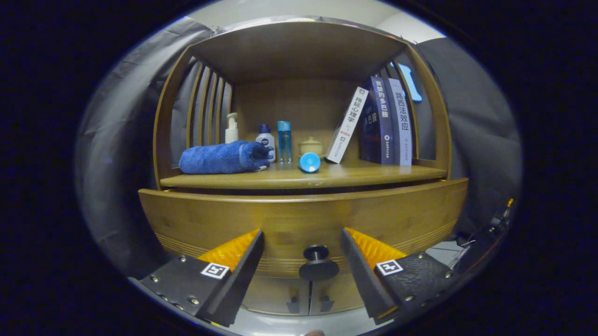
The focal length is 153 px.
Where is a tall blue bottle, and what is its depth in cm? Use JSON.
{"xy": [284, 141], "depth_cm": 44.3}
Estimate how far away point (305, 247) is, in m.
0.150
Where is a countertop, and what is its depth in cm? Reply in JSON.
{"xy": [373, 176], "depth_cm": 19.2}
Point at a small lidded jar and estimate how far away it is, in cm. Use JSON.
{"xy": [311, 146], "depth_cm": 42.4}
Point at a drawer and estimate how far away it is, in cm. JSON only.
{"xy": [299, 217], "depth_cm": 14.6}
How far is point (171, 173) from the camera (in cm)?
21.7
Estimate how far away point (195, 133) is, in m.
0.304
